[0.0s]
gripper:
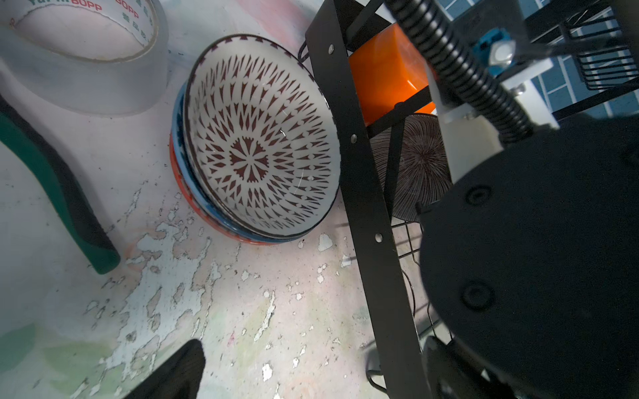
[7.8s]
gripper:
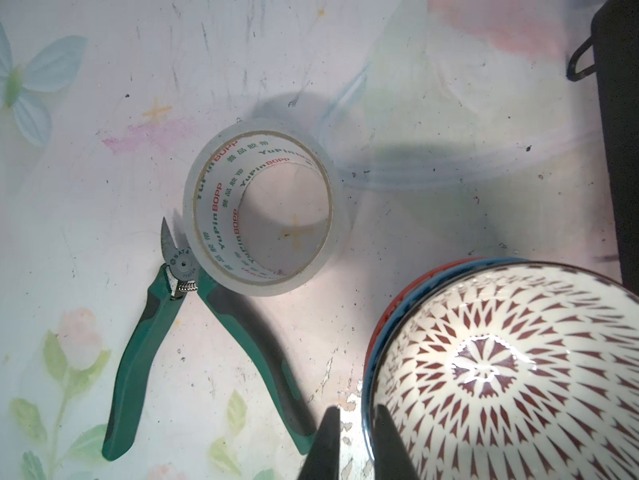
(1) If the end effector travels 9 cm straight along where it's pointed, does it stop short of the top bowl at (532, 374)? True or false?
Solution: false
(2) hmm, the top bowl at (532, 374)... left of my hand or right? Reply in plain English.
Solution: Pretty sure it's right.
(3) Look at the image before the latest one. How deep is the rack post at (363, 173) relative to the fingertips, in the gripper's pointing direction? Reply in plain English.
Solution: Roughly 15.3 cm.
